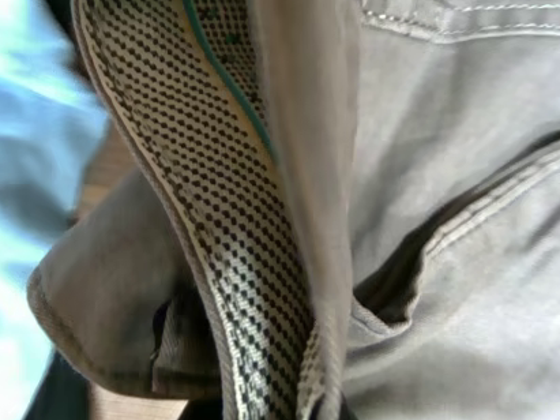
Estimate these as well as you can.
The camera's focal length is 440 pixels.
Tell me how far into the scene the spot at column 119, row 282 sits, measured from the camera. 8.7 cm
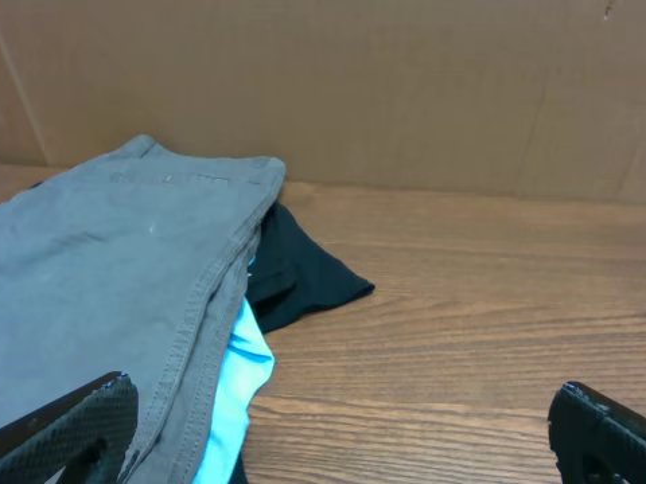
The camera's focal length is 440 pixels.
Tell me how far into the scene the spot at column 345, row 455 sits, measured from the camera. 26.3 cm
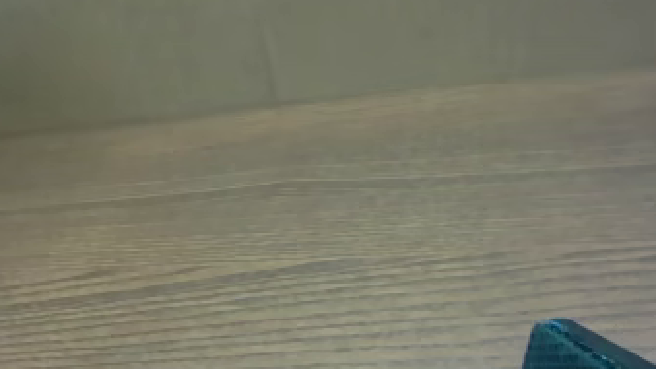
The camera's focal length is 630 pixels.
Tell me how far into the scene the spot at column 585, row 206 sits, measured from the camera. 43.8 cm
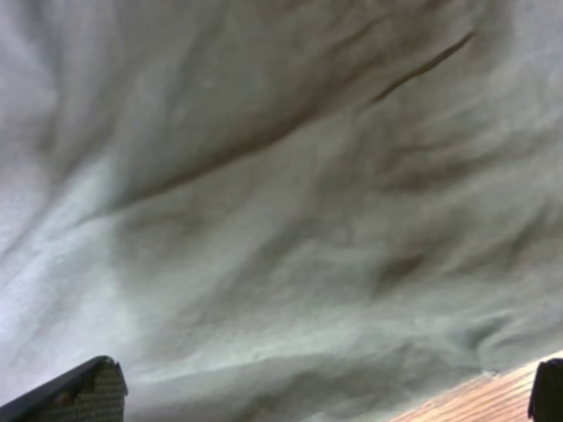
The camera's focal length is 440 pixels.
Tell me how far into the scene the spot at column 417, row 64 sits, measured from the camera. 11.3 cm
